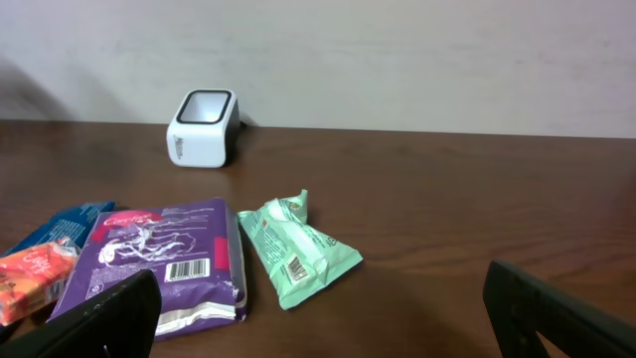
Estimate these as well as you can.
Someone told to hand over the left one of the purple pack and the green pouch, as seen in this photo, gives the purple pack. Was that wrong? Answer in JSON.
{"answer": "no"}
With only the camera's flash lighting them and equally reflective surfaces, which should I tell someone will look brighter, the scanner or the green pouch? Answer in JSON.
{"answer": "the green pouch"}
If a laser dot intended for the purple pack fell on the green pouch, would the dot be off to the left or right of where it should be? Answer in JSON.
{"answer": "right"}
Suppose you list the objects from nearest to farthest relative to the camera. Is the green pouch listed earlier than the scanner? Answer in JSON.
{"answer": "yes"}
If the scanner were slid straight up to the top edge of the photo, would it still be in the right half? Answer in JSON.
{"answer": "no"}
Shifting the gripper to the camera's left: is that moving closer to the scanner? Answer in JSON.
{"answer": "yes"}
